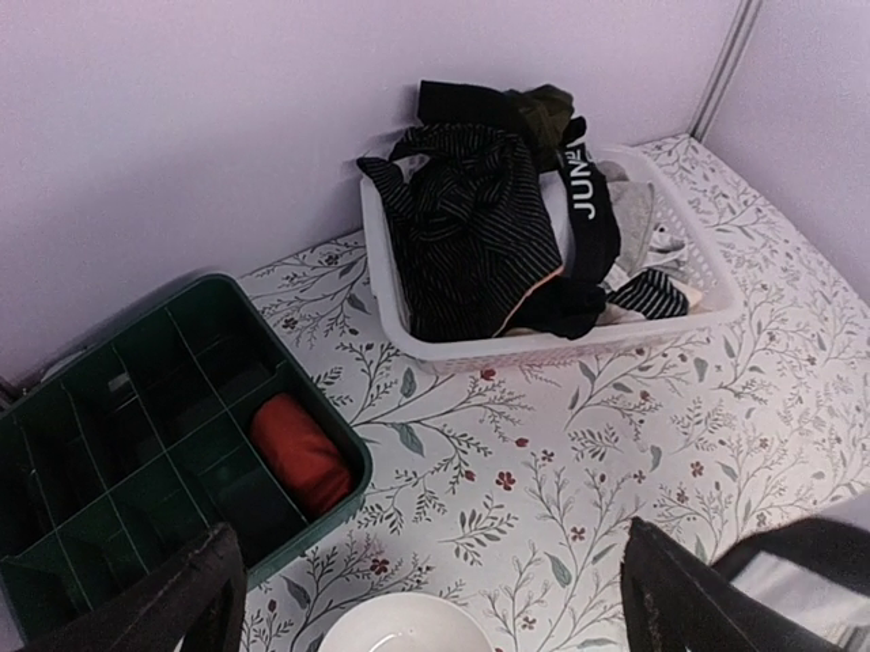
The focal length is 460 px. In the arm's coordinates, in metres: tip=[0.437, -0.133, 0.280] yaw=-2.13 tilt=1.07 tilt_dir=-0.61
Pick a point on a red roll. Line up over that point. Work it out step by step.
Red roll: pixel (299, 455)
Going straight down, the gripper lands at: (408, 591)
Error right in the picture ≈ -0.082 m
Error up in the picture ≈ 0.096 m
Picture right, in the arm's axes = (cos(yaw), sin(yaw)) = (cos(-2.13), sin(-2.13)) = (-0.531, -0.848)
Picture up, in the arm's axes = (-sin(yaw), cos(yaw)) = (0.848, -0.531)
Move = error right × picture right + error up × picture up = -0.082 × (-0.531, -0.848) + 0.096 × (0.848, -0.531) = (0.125, 0.019) m
Target = tip + move = (0.437, -0.133) + (0.125, 0.019) = (0.562, -0.114) m
Distance to move = √(0.125² + 0.019²) = 0.126 m
Lined up already (within 0.02 m)? 0.126 ≥ 0.02, so no
